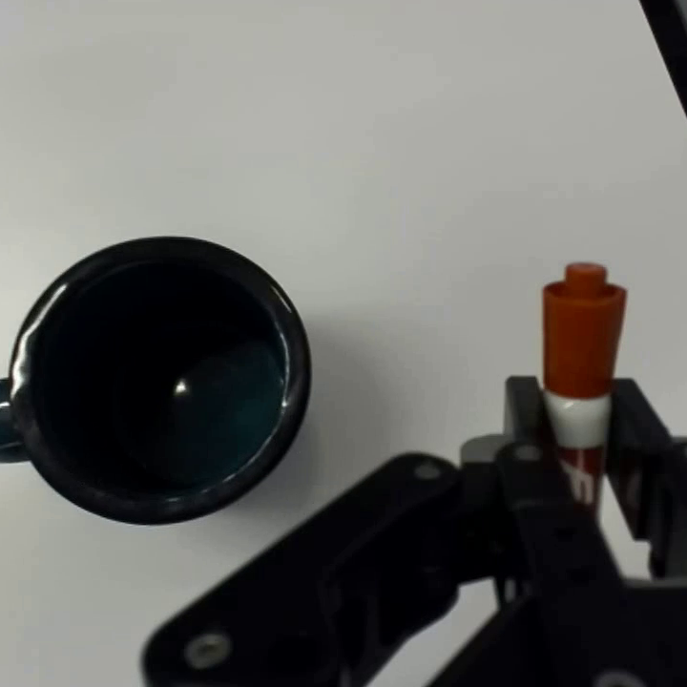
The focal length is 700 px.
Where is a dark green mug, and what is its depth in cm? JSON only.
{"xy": [213, 409], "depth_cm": 33.4}
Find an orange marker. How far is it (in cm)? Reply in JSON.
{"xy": [585, 343], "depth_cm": 14.8}
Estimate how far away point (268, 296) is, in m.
0.262
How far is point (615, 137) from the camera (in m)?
0.409
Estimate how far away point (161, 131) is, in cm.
36.2
